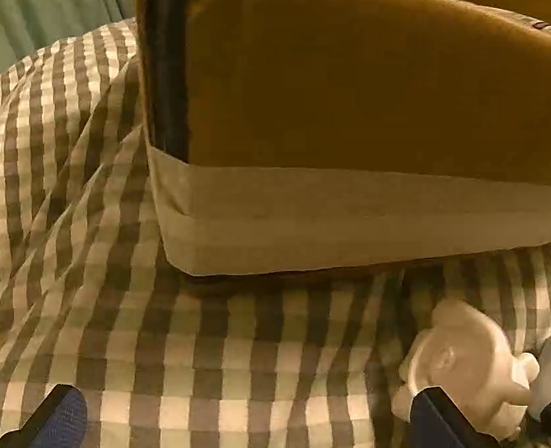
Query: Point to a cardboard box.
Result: column 395, row 101
